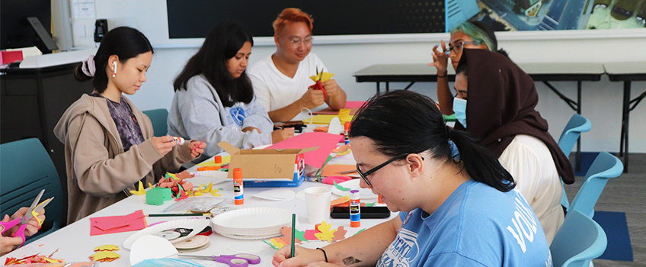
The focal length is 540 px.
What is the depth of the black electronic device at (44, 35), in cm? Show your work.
Opposite edges: (33, 16), (51, 53)
Real span ≈ 32.0 cm
Span in pixels = √((51 − 33)² + (53 − 16)²) = 41 px
Distance = focal length × real span / span in pixels = 540 × 32.0 / 41 = 421.5 cm
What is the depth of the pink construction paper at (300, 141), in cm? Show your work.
Opposite edges: (266, 148), (342, 136)
Real span ≈ 34.2 cm
Span in pixels = √((342 − 266)² + (148 − 136)²) = 77 px
Distance = focal length × real span / span in pixels = 540 × 34.2 / 77 = 239.8 cm
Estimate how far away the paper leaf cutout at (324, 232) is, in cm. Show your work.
Opposite edges: (315, 227), (334, 236)
Real span ≈ 5.7 cm
Span in pixels = √((334 − 315)² + (236 − 227)²) = 21 px
Distance = focal length × real span / span in pixels = 540 × 5.7 / 21 = 146.6 cm
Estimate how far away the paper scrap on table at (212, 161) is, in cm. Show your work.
Opposite edges: (195, 165), (228, 163)
Real span ≈ 14.1 cm
Span in pixels = √((228 − 195)² + (165 − 163)²) = 33 px
Distance = focal length × real span / span in pixels = 540 × 14.1 / 33 = 230.7 cm
